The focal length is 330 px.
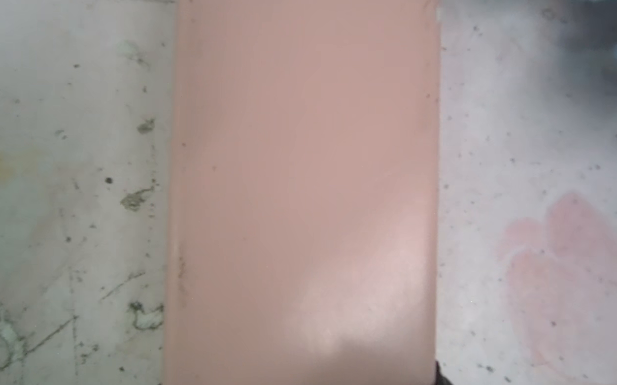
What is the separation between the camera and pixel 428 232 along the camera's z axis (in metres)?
0.085

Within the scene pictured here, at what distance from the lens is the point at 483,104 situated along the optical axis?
125 mm

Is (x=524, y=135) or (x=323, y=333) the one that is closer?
(x=323, y=333)

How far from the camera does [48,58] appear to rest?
4.60 inches

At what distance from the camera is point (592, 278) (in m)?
0.120

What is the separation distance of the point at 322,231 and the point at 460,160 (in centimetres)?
6.8

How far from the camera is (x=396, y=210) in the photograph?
3.32 inches

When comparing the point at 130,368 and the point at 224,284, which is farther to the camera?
the point at 130,368

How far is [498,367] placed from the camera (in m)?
0.114

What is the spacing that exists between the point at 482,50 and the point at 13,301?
0.184 meters

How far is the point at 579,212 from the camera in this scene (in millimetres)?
123

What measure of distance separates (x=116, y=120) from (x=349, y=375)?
0.108m

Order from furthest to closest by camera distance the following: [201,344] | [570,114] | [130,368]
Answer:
[570,114] > [130,368] > [201,344]

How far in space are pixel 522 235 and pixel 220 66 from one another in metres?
0.114

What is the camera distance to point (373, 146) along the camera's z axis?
85 mm

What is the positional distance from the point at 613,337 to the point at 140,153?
0.585 feet

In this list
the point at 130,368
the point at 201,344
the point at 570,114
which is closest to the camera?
the point at 201,344

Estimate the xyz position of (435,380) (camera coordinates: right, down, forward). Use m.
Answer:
(0.033, 0.046, 0.085)

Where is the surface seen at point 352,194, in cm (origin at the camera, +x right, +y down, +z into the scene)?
(1.1, 0.1, 8.3)

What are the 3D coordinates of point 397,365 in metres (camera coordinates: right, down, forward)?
(0.022, 0.040, 0.079)

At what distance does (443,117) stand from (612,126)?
2.52 inches

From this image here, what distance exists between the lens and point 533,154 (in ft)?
0.407
